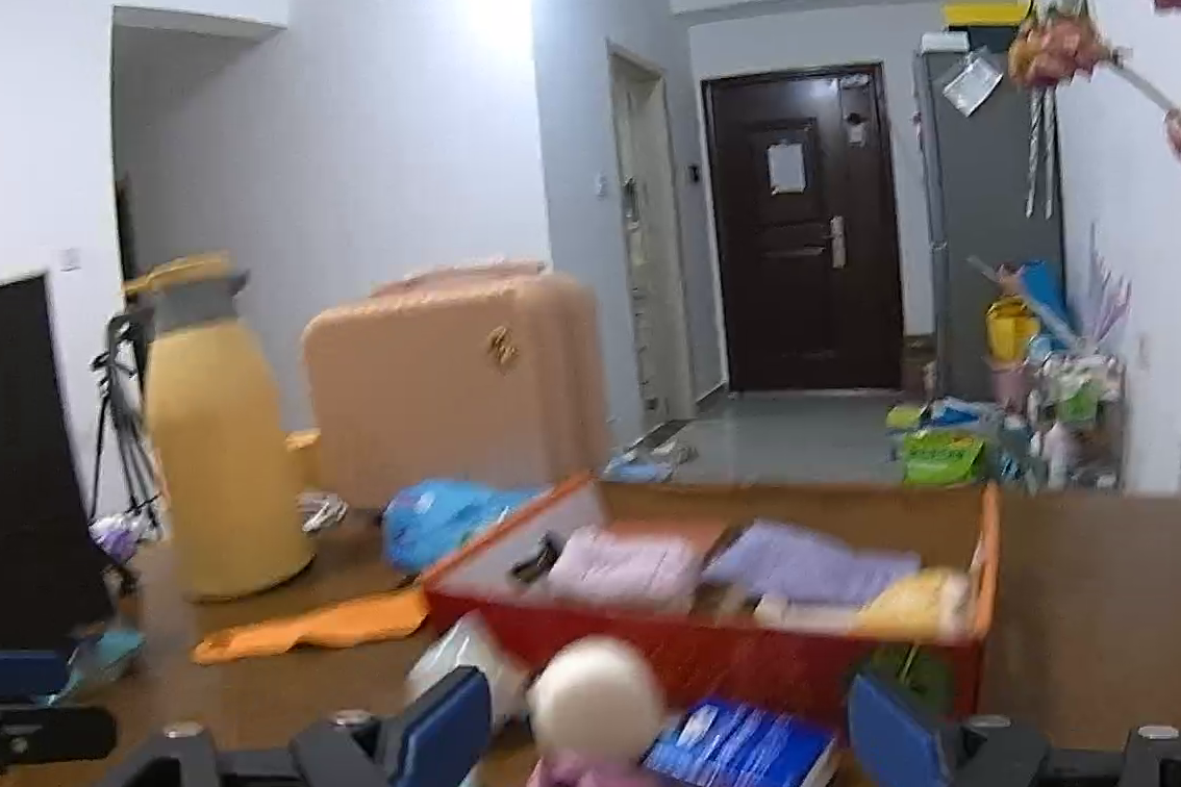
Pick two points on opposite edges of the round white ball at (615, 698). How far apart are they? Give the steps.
Real size ≈ 6.8 cm
Edge pixels: (531, 687), (666, 706)
Size in the image = √((666 - 531)² + (706 - 687)²) = 136 px
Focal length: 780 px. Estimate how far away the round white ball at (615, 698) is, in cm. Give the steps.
Distance from the camera = focal length × real size / size in the image = 780 × 6.8 / 136 = 39.0 cm
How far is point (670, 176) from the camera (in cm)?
412.7
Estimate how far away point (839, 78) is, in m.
4.229
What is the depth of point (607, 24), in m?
3.291
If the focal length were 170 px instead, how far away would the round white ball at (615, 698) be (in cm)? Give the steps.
Distance from the camera = focal length × real size / size in the image = 170 × 6.8 / 136 = 8.5 cm
